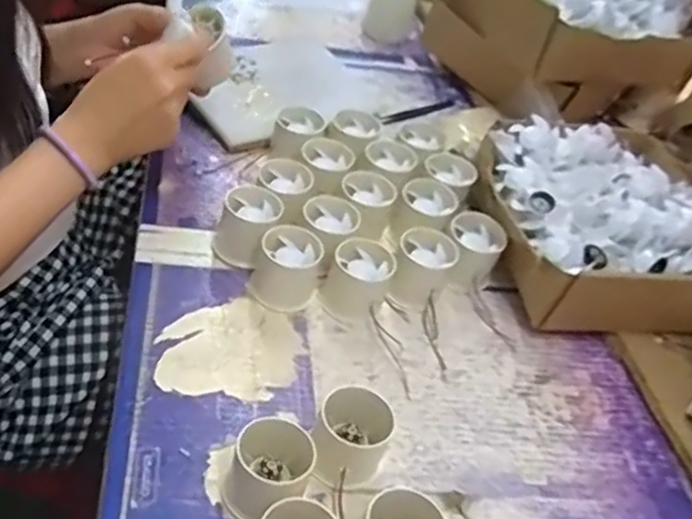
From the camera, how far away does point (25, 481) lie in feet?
3.043

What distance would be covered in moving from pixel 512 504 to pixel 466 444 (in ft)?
0.179

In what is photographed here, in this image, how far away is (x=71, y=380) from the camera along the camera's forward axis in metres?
0.608

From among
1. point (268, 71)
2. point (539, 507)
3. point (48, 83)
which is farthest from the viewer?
point (268, 71)

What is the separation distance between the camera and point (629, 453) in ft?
1.799

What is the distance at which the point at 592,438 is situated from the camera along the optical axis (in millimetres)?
551

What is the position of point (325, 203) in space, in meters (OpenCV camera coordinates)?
(-0.022, -0.048, 0.621)

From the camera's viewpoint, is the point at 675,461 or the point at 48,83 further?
the point at 48,83

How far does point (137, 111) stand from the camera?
0.562 meters

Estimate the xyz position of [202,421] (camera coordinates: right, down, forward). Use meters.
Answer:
(-0.105, 0.118, 0.477)

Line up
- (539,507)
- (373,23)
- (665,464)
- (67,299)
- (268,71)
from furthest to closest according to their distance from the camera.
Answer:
(373,23)
(268,71)
(67,299)
(665,464)
(539,507)

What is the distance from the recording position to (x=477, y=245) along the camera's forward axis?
25.09 inches

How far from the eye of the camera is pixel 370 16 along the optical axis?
96.5 centimetres

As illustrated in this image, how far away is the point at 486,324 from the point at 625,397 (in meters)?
0.127

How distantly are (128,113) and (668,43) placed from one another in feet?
1.865

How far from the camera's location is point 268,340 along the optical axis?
54.8 centimetres

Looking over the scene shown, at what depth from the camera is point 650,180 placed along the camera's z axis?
2.296ft

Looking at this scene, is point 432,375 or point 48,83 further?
point 48,83

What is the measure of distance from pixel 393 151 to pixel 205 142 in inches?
7.66

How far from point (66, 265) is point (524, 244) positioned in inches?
17.12

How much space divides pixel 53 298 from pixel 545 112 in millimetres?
558

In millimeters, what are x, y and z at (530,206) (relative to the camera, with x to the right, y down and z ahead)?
(156, -42, 632)
